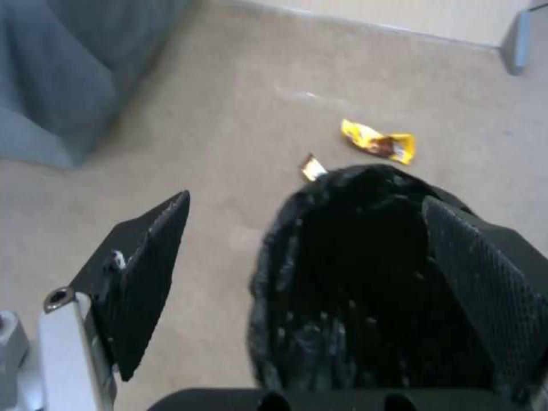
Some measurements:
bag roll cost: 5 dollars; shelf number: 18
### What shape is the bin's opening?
The opening is roughly round.

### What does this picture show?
It shows a gripper over a black-lined bin, with small wrappers lying on the floor nearby.

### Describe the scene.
A gripper with dark, textured fingers is held above a bin lined with a black plastic bag. Small candy wrappers lie on the beige floor beside it, and some dark grey-blue fabric is in the upper left corner.

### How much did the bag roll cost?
The bag roll cost 5 dollars.

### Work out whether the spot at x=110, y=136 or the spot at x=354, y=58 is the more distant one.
the spot at x=354, y=58

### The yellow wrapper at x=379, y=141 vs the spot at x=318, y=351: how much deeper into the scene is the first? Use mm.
235 millimetres

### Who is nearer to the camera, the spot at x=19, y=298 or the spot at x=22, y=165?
the spot at x=19, y=298

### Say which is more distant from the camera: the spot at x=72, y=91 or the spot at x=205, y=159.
the spot at x=205, y=159

